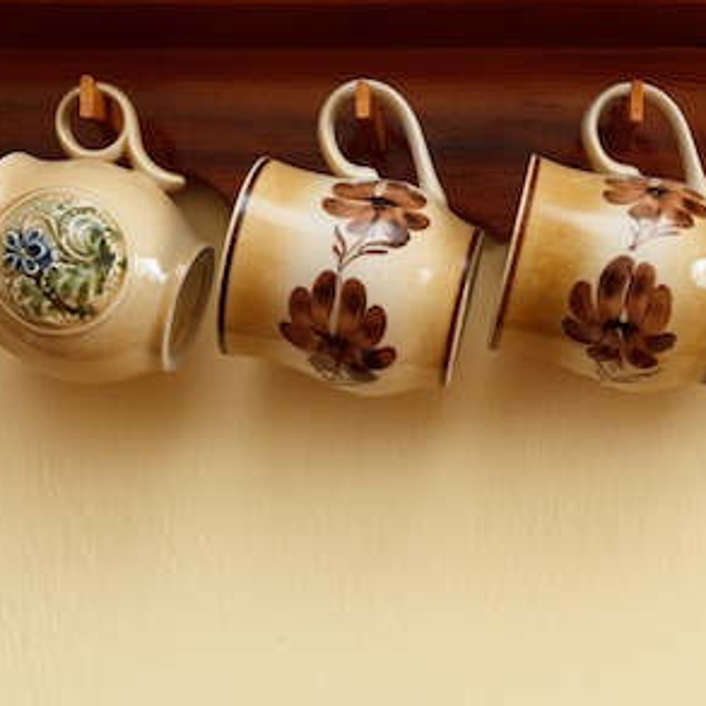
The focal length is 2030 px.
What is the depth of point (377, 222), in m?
0.783
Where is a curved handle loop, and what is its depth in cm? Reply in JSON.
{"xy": [675, 128], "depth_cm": 81.8}
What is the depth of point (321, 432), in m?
0.865
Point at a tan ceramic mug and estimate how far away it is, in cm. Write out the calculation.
Location: (348, 266)
Opposite edges: (328, 97), (369, 393)
Apparent size = √((369 - 328)² + (393 - 97)²) = 299 px
Actual size ≈ 11.5 cm
Depth = focal length × actual size / apparent size = 2030 × 11.5 / 299 = 78.1 cm
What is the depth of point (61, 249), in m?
0.782
